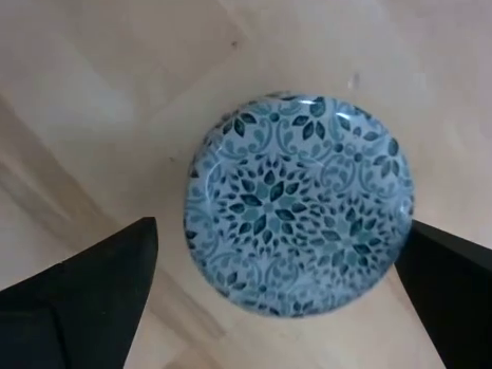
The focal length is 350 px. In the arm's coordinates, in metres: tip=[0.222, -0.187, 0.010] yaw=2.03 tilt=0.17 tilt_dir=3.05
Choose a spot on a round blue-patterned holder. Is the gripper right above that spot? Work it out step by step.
Round blue-patterned holder: at (296, 200)
Where the gripper would land: (281, 235)
Error right in the image ≈ 0.000 m
Error up in the image ≈ 0.017 m
Image right, in the arm's axes = (cos(yaw), sin(yaw)) = (cos(2.03), sin(2.03)) = (-0.443, 0.896)
Image up, in the arm's axes = (-sin(yaw), cos(yaw)) = (-0.896, -0.443)
Move = error right × image right + error up × image up = 0.000 × (-0.443, 0.896) + 0.017 × (-0.896, -0.443) = (-0.015, -0.008) m
Goal = tip + move = (0.222, -0.187) + (-0.015, -0.008) = (0.207, -0.195) m
Distance to move = √((-0.015)² + (-0.008)²) = 0.017 m
Lined up (within 0.02 m)? 0.017 < 0.02, so yes
